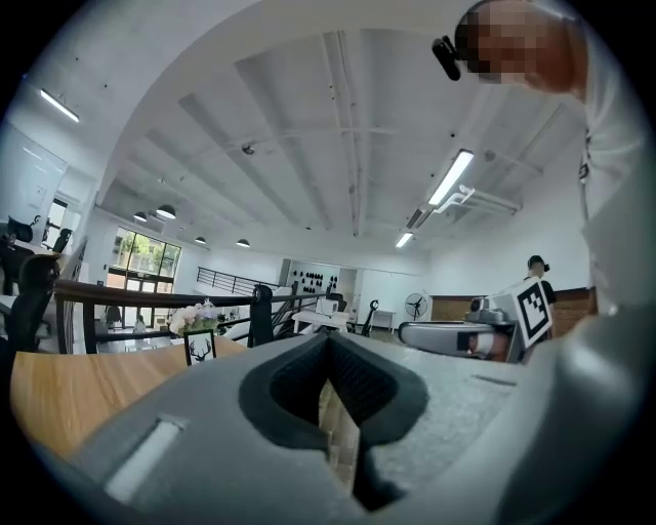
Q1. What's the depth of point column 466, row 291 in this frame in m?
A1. about 3.31 metres

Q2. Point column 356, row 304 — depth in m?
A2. about 5.67 metres

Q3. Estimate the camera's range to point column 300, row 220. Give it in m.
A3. about 5.70 metres

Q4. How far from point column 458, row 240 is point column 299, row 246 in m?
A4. about 5.46 metres

